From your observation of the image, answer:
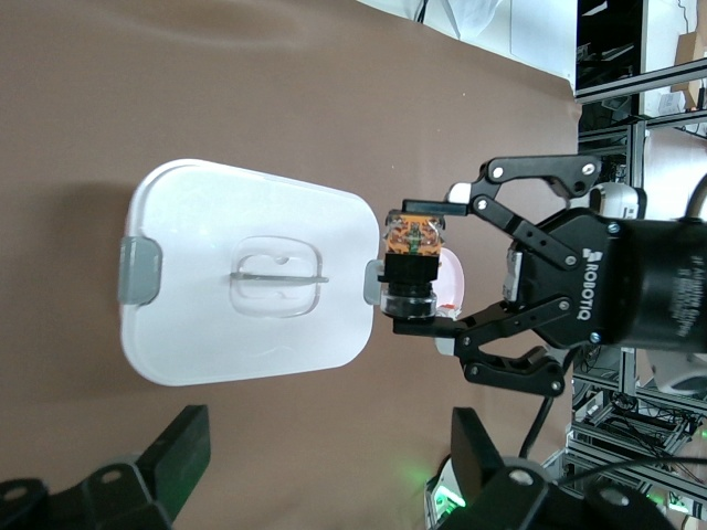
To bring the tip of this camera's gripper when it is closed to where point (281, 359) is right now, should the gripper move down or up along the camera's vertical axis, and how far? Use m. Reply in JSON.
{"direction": "down", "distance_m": 0.048}

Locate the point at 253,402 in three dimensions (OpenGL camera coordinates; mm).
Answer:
(-163, -209, -674)

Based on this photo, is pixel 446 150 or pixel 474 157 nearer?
pixel 446 150

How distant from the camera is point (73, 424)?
51.6 cm

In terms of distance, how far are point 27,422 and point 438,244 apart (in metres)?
0.530

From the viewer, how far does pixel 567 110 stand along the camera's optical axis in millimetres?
1318

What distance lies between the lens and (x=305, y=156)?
70.7cm

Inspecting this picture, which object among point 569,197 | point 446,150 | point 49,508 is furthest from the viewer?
point 446,150

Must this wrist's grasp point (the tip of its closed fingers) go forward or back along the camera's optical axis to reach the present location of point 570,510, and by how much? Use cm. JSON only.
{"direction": "back", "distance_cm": 6.3}

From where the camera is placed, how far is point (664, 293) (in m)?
0.195

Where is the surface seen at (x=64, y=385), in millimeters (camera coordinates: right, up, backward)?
(-350, -139, -508)

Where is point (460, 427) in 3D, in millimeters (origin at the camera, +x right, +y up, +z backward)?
(34, -51, -139)

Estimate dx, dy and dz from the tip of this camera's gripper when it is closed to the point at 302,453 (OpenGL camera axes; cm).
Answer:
(-8.5, -25.6, -57.6)

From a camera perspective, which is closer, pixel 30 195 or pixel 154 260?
pixel 154 260

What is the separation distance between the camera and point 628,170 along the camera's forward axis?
71.41 inches

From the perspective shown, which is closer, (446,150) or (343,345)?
(343,345)

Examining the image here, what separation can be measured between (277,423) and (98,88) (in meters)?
0.541

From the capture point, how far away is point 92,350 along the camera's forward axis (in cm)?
52.5

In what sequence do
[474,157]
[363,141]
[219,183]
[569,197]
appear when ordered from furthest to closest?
[474,157]
[363,141]
[219,183]
[569,197]

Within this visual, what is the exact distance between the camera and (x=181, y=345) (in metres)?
0.444

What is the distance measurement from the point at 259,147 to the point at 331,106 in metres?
0.165

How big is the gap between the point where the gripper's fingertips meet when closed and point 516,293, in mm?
131

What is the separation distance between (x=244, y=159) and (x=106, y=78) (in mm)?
196

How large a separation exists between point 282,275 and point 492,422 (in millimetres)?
863

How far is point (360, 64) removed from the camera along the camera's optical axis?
0.770 metres

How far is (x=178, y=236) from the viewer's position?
43.5 centimetres

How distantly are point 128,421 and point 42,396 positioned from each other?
0.343ft
